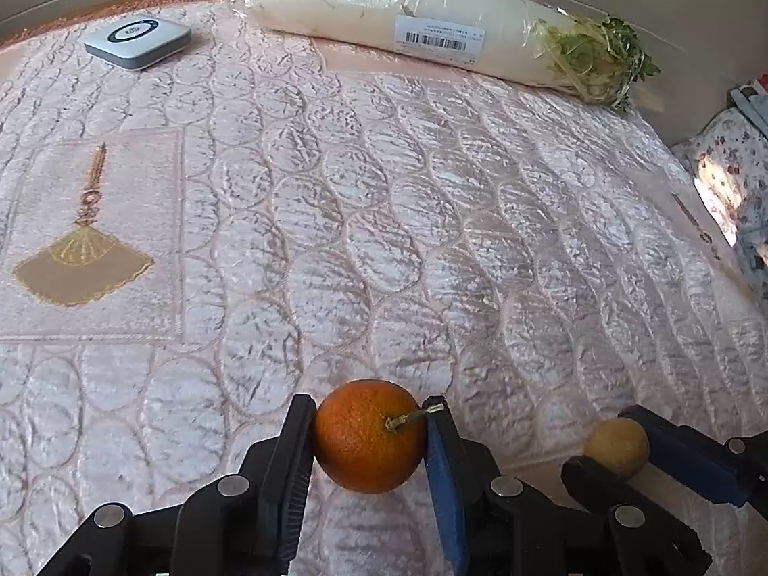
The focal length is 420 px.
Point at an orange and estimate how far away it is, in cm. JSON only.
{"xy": [370, 435], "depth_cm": 10.1}
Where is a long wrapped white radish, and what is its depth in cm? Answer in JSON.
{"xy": [440, 28], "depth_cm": 22.9}
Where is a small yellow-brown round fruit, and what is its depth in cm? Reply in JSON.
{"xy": [617, 447], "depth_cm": 11.2}
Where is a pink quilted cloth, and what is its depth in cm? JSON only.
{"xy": [305, 221], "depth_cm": 17.9}
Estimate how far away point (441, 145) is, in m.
0.220
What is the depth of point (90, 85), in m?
0.218
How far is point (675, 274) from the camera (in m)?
0.195
